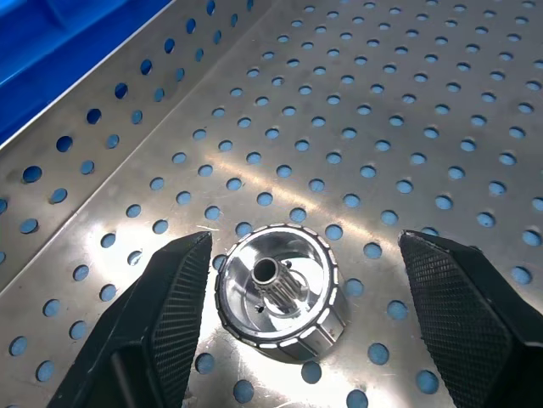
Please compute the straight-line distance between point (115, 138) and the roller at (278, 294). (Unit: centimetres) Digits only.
10.3
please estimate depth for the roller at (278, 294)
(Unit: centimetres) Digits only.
10.0
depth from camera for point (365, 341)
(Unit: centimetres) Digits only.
10.9
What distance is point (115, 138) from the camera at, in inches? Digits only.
5.8
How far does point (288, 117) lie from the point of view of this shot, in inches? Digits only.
6.4
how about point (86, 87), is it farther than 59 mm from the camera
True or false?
True.
